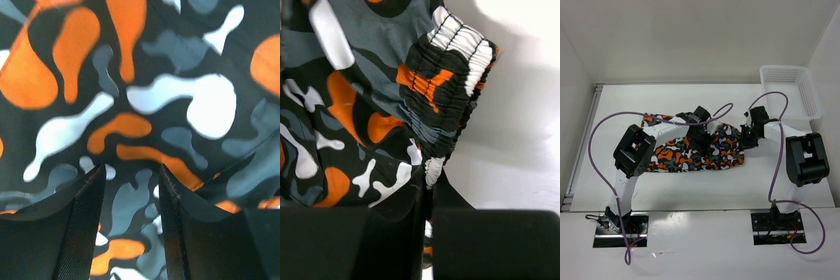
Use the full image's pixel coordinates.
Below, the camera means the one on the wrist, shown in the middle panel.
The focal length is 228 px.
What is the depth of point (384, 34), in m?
0.116
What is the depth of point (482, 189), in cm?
16.2
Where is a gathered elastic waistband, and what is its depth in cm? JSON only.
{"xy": [453, 52], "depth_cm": 9.9}
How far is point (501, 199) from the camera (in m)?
0.160
